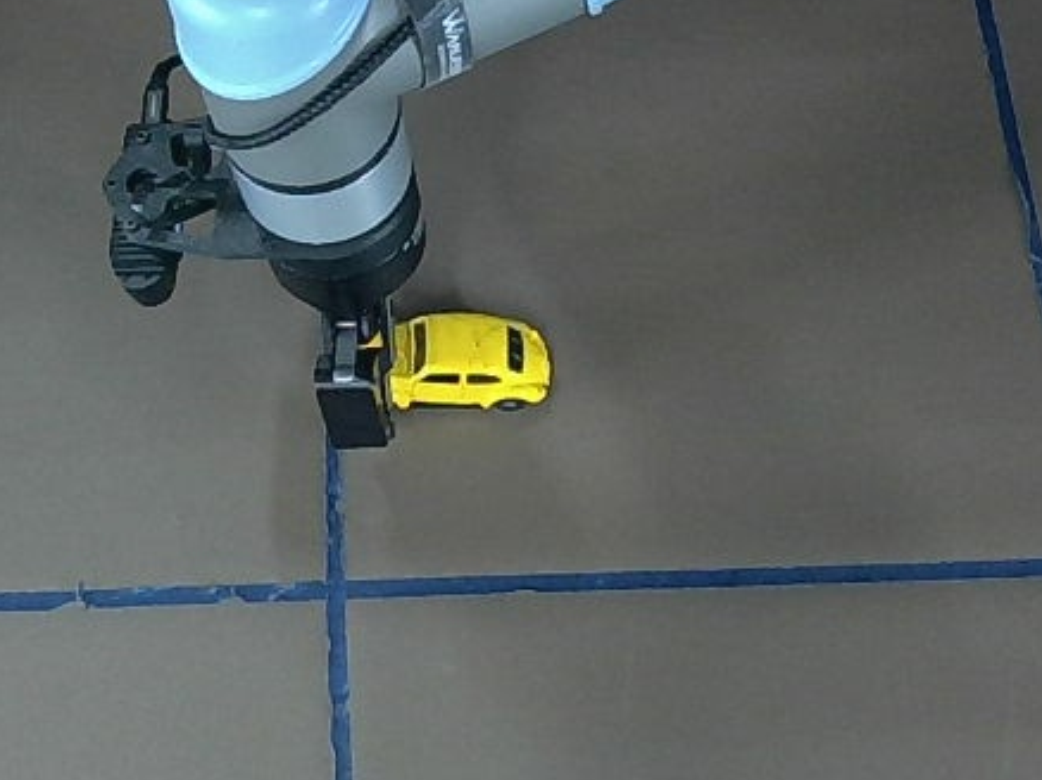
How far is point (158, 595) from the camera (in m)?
0.827
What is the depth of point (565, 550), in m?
0.848
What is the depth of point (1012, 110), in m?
0.970
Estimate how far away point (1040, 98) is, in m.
0.976
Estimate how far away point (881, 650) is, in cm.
83.5
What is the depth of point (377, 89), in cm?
61.5
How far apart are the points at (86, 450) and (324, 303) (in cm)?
19.2
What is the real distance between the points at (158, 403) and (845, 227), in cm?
39.7
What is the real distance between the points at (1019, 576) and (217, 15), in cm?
52.1
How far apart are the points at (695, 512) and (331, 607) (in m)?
0.195
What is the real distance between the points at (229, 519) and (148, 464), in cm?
5.3
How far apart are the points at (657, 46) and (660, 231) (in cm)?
12.5
